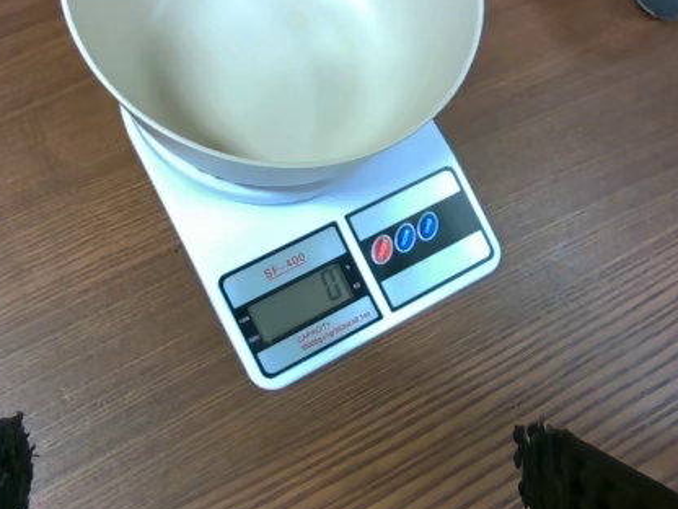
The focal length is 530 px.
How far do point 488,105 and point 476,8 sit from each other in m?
0.121

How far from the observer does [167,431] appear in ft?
0.830

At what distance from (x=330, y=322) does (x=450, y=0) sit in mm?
156

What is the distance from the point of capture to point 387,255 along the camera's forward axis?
278mm

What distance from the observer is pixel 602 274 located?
326 millimetres

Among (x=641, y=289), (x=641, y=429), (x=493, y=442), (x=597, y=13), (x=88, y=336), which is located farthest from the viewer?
(x=597, y=13)

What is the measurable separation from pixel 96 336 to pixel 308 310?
10.8 centimetres

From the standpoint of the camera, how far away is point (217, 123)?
25.4cm

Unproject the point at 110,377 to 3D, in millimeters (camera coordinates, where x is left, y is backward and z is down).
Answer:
(114, -252, 61)

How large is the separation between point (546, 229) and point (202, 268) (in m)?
0.202

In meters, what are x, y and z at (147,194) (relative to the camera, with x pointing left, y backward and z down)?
(0.104, -0.277, -0.032)

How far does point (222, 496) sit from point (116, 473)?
0.172ft

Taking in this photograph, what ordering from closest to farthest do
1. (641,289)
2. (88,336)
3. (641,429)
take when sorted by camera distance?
(88,336) → (641,429) → (641,289)

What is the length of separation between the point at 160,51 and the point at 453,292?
0.652 ft

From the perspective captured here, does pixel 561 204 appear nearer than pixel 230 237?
No

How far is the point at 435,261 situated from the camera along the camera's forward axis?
0.934ft

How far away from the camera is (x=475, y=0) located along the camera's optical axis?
223mm

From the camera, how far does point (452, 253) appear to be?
11.32 inches

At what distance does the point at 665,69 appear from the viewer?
14.63 inches

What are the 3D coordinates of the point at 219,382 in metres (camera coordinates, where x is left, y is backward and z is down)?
(0.061, -0.264, 0.065)

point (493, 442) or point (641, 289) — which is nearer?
point (493, 442)

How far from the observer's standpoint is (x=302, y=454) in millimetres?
265

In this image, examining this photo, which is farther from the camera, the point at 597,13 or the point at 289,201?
the point at 597,13
